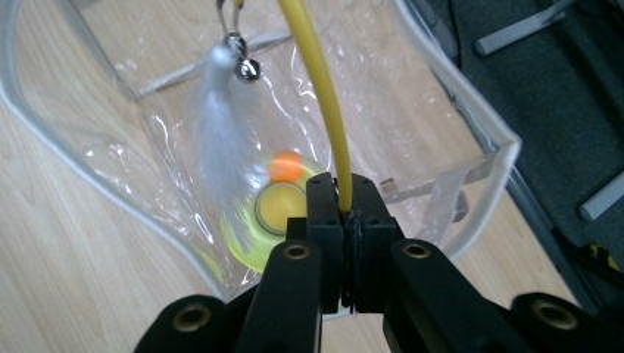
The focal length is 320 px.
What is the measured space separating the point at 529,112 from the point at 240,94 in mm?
1391

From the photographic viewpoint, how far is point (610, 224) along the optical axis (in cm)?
131.1

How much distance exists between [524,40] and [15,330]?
5.860 ft

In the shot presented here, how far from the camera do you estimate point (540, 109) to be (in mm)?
1343

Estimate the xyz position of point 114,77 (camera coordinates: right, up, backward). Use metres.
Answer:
(-0.211, 0.106, -0.340)

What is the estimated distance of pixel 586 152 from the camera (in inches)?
53.26

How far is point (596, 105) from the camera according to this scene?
141.2 centimetres

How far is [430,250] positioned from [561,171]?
1.593 metres

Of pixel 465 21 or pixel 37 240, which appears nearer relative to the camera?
pixel 37 240

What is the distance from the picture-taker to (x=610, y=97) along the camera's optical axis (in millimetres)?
1438

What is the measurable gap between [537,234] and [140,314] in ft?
4.561

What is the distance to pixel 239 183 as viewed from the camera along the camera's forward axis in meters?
0.338

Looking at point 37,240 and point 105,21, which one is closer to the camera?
point 37,240

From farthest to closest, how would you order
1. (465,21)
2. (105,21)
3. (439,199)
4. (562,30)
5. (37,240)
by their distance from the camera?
1. (562,30)
2. (465,21)
3. (105,21)
4. (37,240)
5. (439,199)

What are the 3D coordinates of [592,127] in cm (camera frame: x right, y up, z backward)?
(122.5, 21.4, -138.5)

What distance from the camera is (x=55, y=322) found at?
0.953 feet

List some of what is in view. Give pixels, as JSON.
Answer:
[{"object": "yellow wand", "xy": [317, 88]}, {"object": "yellow disc", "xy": [250, 239]}]

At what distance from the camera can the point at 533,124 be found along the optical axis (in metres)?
1.321
